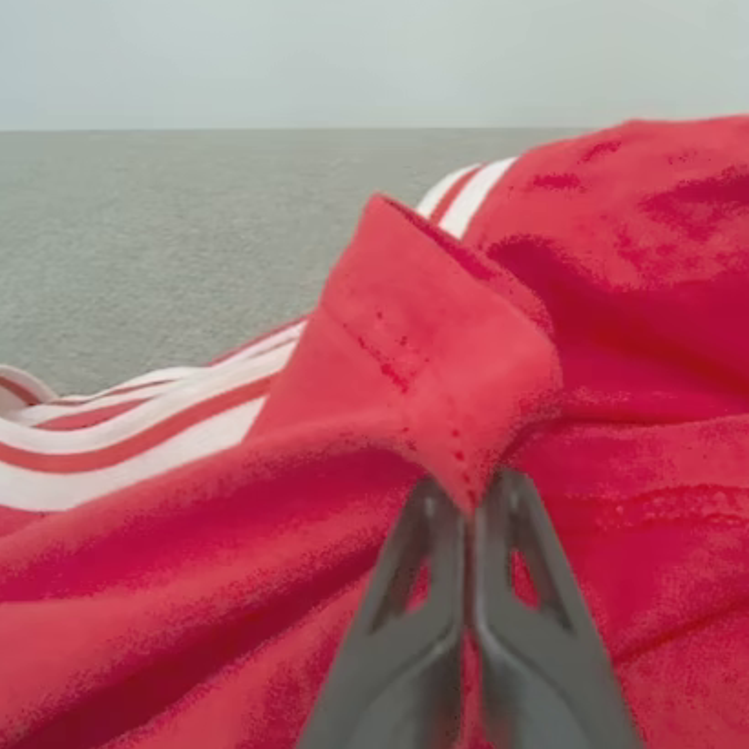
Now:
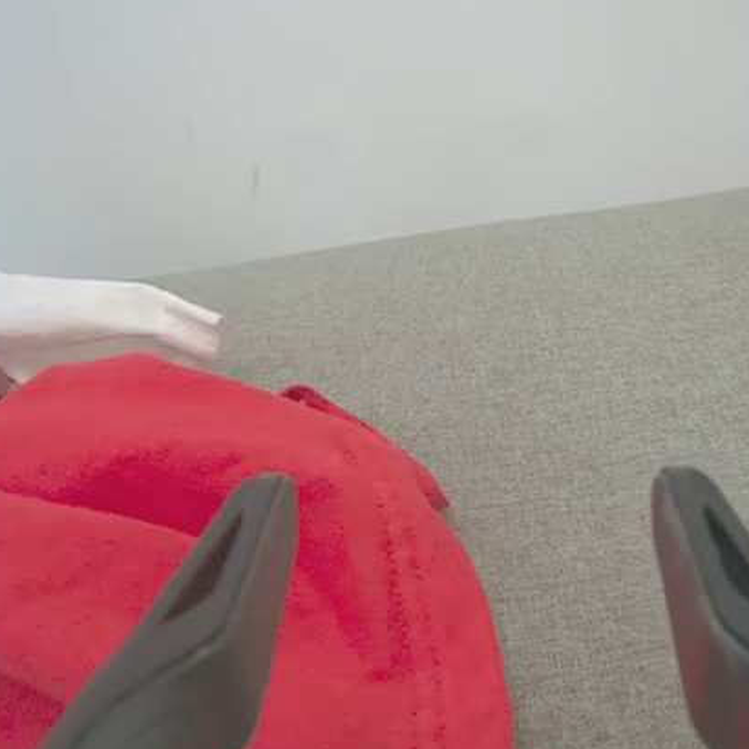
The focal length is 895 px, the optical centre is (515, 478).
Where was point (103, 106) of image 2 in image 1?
out of view
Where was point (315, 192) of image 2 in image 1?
out of view
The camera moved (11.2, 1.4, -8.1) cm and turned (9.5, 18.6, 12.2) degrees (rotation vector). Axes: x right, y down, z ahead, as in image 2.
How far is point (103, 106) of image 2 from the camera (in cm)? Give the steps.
Same point in image 1: out of view, so can't triangulate
Depth ≈ 56.9 cm
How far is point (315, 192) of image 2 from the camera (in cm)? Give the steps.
Same point in image 1: out of view, so can't triangulate
Depth ≈ 60.6 cm
